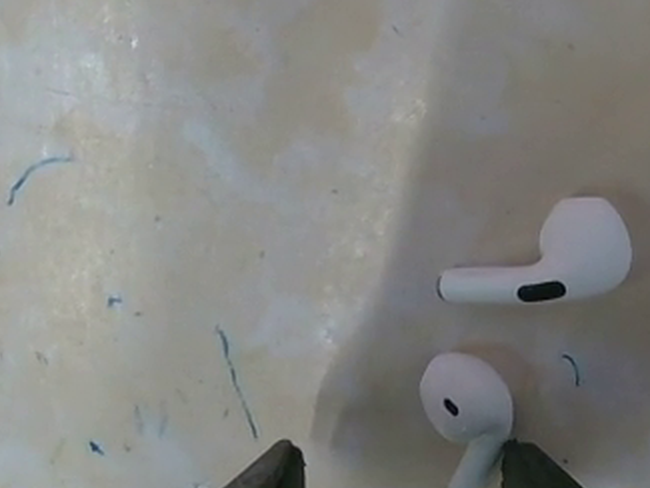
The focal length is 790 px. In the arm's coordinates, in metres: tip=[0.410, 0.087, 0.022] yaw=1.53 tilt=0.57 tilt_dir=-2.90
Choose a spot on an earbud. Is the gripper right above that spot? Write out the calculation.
Earbud: pixel (465, 397)
Where the gripper would land: (413, 441)
Error right in the image ~ 0.011 m
Error up in the image ~ 0.011 m
Image right, in the arm's axes = (cos(yaw), sin(yaw)) = (cos(1.53), sin(1.53)) = (0.041, 0.999)
Image up, in the arm's axes = (-sin(yaw), cos(yaw)) = (-0.999, 0.041)
Move = error right * image right + error up * image up = 0.011 * (0.041, 0.999) + 0.011 * (-0.999, 0.041) = (-0.011, 0.011) m
New position = tip + move = (0.410, 0.087) + (-0.011, 0.011) = (0.399, 0.098) m
Length of the move = sqrt((-0.011)**2 + 0.011**2) = 0.016 m
Lined up (within 0.02 m)? 0.016 < 0.02, so yes
